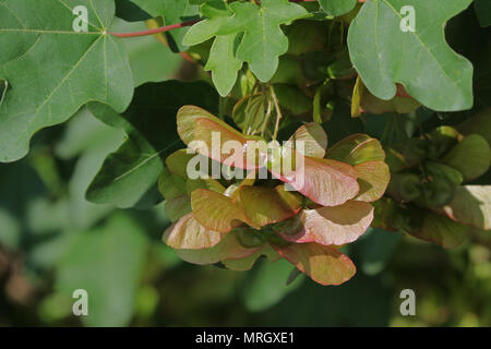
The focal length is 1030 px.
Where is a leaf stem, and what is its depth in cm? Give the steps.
Location: (155, 29)
Opposite edges: (109, 33), (199, 21)
Size in the image = √((199 − 109)² + (33 − 21)²) = 91 px
True size ≈ 2.6 cm
Depth = focal length × true size / size in the image = 1030 × 2.6 / 91 = 29.4 cm
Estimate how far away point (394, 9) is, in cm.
27.9
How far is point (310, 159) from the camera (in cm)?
26.9
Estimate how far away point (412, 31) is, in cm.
27.5
